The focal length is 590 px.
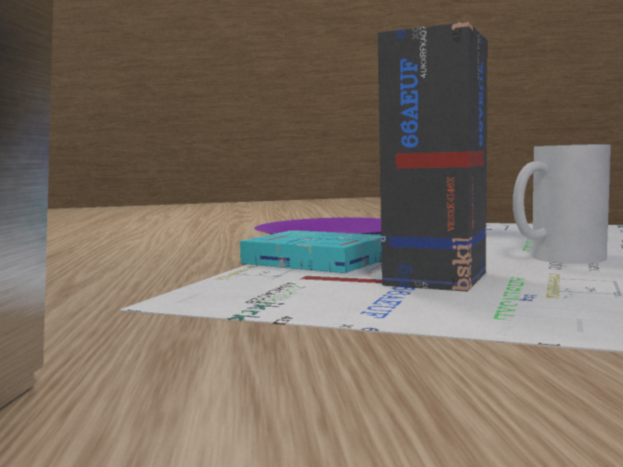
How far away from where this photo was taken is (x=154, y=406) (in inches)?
10.32

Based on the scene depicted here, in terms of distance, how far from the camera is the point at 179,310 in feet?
1.391

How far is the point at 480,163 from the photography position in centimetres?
47.7

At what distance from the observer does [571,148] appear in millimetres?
532

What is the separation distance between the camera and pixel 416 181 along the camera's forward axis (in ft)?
1.492

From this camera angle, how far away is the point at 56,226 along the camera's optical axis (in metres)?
1.053

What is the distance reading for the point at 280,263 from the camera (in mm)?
577

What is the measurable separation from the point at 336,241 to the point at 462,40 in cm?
22.8

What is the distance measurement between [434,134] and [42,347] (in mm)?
300

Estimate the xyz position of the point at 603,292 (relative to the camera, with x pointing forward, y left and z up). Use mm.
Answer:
(430, -219, -44)

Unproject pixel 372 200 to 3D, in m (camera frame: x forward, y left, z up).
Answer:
(1.446, -0.150, 0.081)

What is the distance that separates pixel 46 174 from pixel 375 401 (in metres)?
0.183

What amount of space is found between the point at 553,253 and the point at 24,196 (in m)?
0.460

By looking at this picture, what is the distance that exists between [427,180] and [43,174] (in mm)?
275

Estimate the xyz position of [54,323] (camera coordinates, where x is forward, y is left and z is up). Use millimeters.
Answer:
(406, 173, -61)

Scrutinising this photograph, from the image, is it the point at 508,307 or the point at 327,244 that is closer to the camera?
the point at 508,307

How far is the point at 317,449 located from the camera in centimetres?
21.6

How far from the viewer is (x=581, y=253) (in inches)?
21.33

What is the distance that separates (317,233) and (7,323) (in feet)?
1.318
